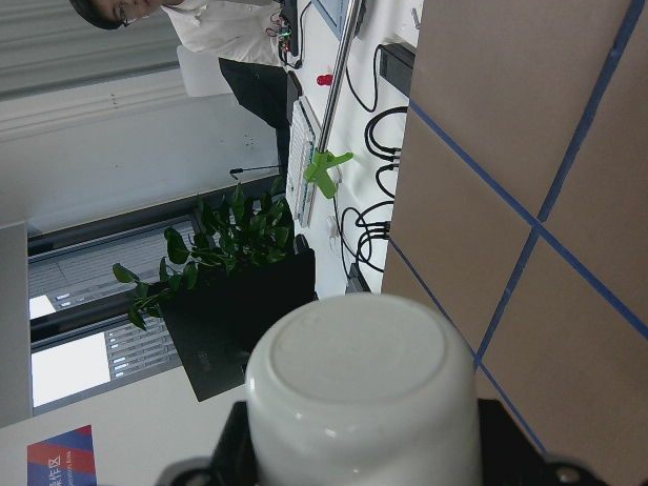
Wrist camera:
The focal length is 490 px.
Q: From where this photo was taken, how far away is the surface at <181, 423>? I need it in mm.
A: 2396
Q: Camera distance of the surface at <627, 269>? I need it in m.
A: 0.375
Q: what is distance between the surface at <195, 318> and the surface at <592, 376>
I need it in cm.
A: 71.8
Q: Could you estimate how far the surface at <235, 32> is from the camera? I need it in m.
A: 1.446
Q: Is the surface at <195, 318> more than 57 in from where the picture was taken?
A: nope
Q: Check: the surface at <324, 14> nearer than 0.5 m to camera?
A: nope
